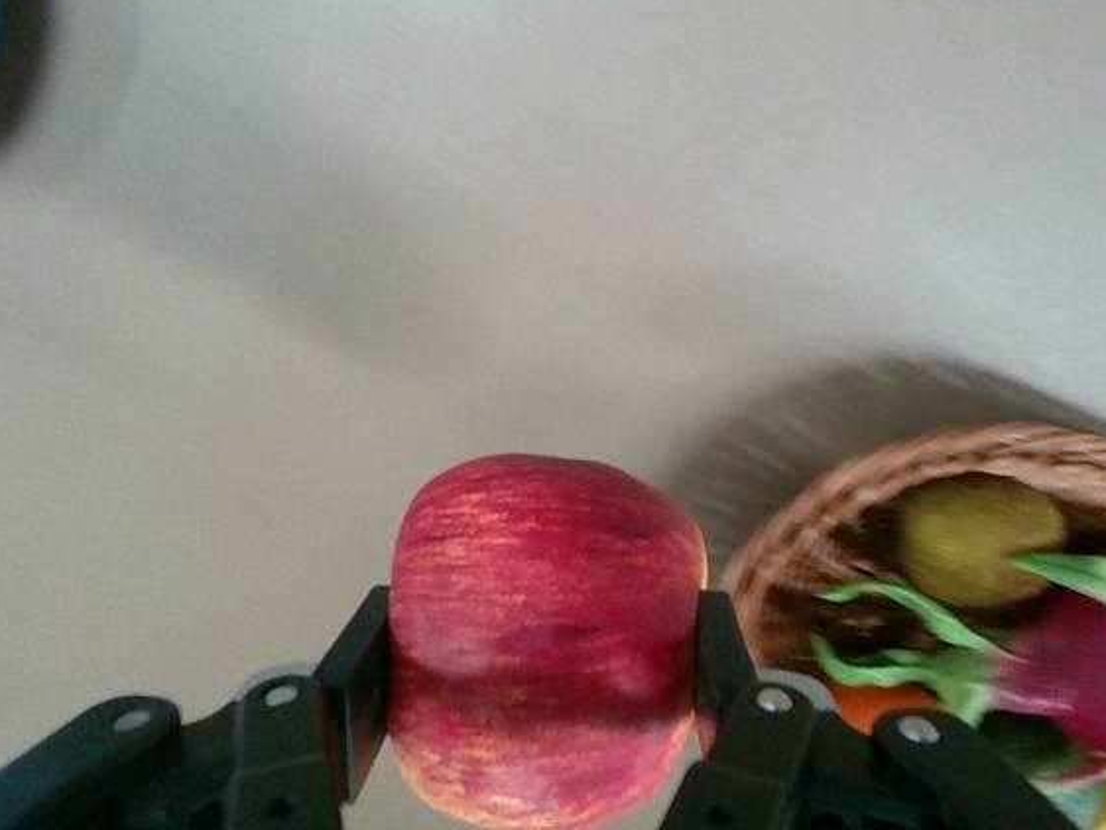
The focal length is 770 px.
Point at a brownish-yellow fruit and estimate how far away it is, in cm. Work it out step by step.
Position in the image: (969, 524)
Endpoints: (902, 540), (1065, 540)
Size in the image = 1065 - 902 = 163 px
Physical size ≈ 6.5 cm
Depth = focal length × physical size / size in the image = 770 × 6.5 / 163 = 30.7 cm
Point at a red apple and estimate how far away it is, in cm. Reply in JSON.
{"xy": [548, 575], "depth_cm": 13.2}
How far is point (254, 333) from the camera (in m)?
0.37
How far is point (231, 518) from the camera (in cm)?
39.9
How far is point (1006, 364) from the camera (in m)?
0.35
